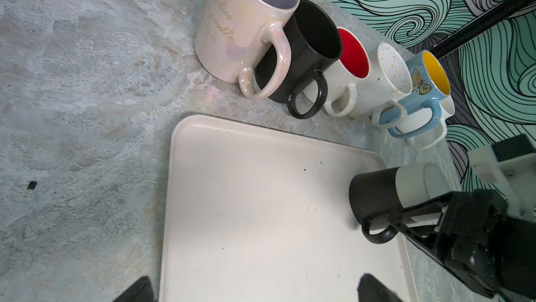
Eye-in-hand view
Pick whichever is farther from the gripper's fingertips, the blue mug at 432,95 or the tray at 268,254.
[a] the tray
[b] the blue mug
[b]
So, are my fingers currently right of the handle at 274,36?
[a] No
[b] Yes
[a]
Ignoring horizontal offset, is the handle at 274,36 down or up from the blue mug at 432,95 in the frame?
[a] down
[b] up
[b]
